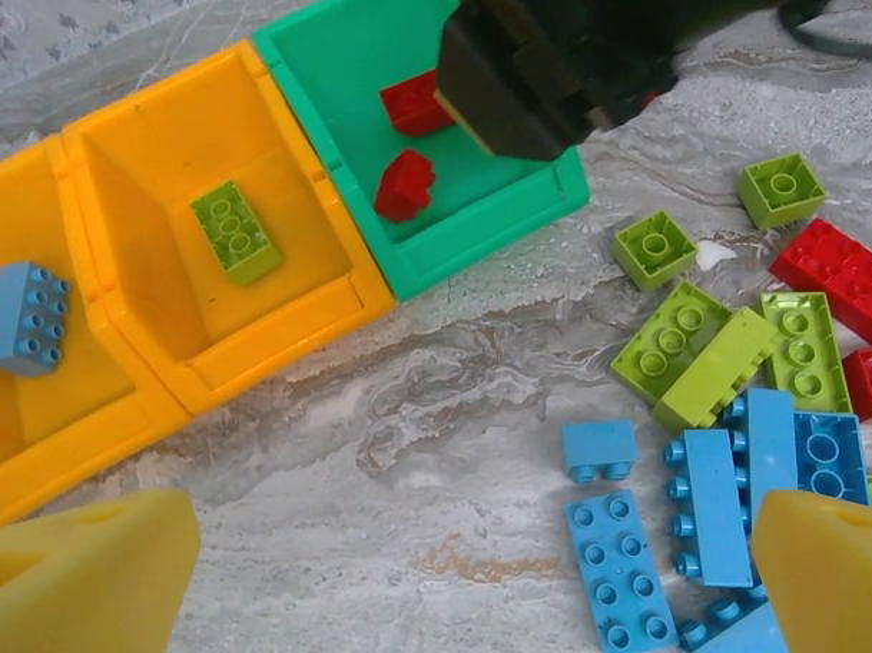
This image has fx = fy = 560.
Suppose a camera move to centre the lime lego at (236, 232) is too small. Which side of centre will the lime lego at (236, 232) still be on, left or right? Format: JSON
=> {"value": "left"}
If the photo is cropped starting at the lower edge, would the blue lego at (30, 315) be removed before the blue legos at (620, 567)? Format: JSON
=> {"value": "no"}
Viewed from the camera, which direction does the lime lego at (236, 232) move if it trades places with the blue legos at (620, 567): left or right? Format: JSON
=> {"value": "right"}
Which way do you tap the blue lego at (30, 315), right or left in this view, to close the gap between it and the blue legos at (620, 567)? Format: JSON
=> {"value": "right"}
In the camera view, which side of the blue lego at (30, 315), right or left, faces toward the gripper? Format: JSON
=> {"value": "right"}
